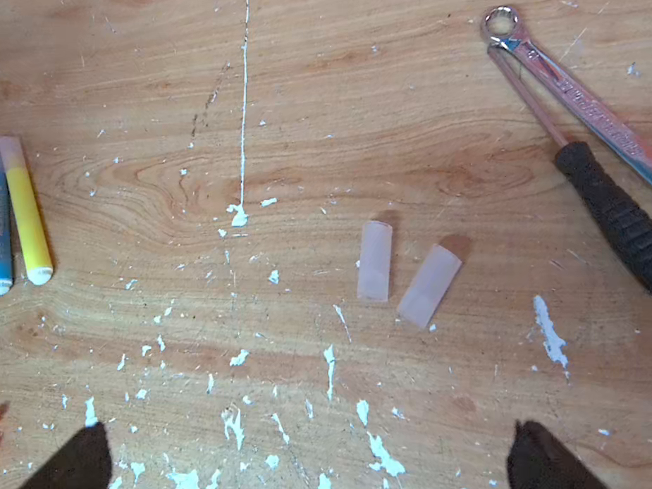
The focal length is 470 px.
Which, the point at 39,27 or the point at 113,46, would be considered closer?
the point at 113,46

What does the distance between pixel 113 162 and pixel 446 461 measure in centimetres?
28.0

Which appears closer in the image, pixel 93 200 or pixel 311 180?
pixel 311 180

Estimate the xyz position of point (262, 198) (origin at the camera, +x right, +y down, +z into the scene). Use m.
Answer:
(-0.039, -0.028, 0.287)

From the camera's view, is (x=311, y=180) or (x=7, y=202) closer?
(x=311, y=180)

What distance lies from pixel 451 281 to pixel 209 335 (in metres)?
0.137

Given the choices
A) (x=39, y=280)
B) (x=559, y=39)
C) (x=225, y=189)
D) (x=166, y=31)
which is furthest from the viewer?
(x=166, y=31)

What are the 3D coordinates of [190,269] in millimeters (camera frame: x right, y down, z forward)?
(-84, 12, 292)

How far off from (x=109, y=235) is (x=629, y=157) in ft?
1.010

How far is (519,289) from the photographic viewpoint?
225 millimetres

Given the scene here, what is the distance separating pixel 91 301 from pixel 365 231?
0.191 meters

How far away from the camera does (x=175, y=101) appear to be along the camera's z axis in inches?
13.13

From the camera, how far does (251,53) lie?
0.319 meters

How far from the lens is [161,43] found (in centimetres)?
35.6

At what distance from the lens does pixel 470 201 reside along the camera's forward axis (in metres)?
0.242

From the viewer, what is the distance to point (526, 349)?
21.9cm

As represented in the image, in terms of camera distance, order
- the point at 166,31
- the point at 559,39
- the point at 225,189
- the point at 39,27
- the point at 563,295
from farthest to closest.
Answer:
the point at 39,27
the point at 166,31
the point at 225,189
the point at 559,39
the point at 563,295

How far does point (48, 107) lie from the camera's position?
385 millimetres

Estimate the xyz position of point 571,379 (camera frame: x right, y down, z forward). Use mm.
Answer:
(102, 51, 211)

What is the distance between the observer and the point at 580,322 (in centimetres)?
21.4

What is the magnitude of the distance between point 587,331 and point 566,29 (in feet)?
0.480

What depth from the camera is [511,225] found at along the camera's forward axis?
0.233 metres

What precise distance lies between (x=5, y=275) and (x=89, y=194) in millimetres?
79
